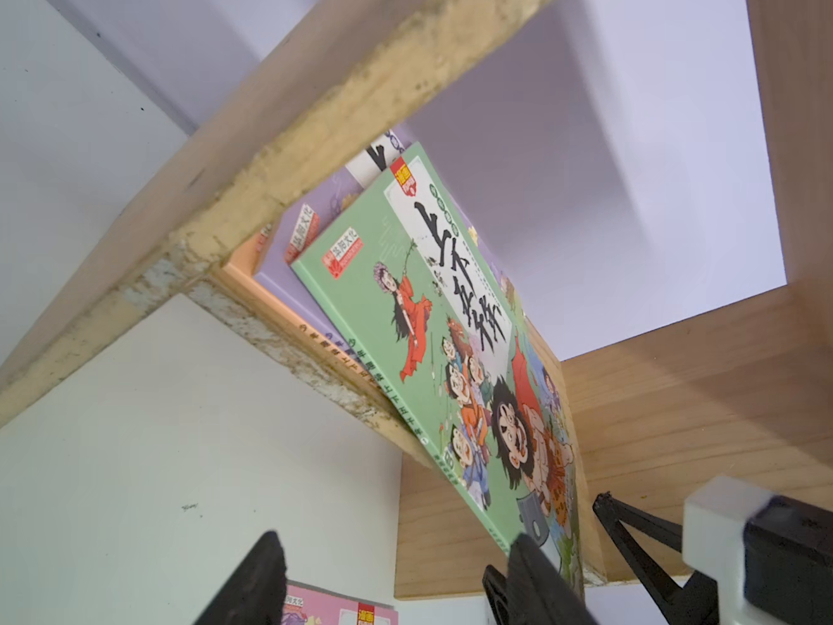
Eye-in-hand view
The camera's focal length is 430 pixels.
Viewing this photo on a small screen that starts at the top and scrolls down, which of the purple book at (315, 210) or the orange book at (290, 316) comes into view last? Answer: The orange book.
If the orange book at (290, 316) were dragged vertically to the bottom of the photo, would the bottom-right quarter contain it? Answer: No.
